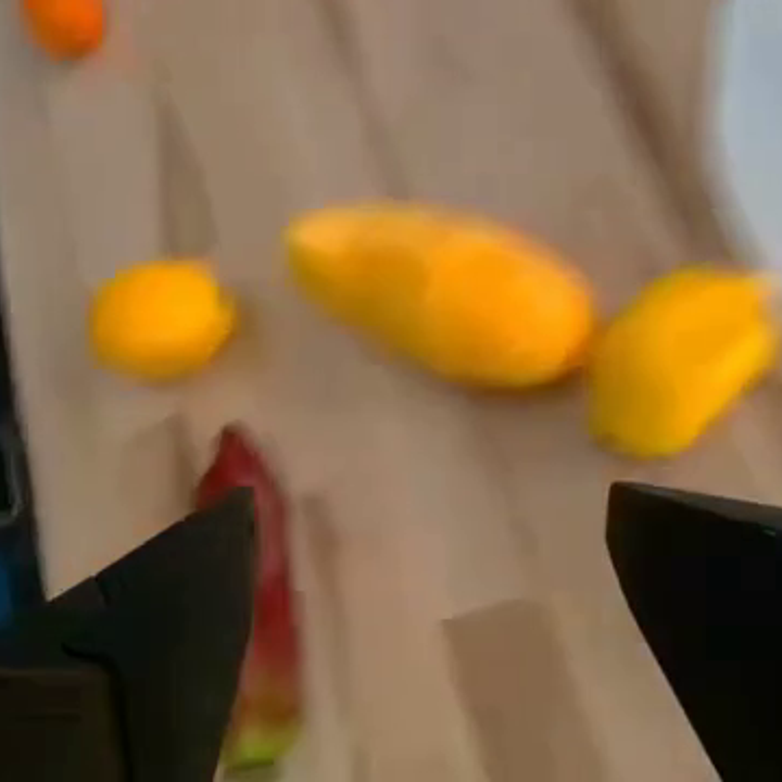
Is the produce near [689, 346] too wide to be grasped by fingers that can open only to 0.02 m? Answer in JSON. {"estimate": true}
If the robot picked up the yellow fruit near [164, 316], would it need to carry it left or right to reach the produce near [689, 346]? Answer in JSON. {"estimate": "right"}
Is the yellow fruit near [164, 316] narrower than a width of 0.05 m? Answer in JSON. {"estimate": false}
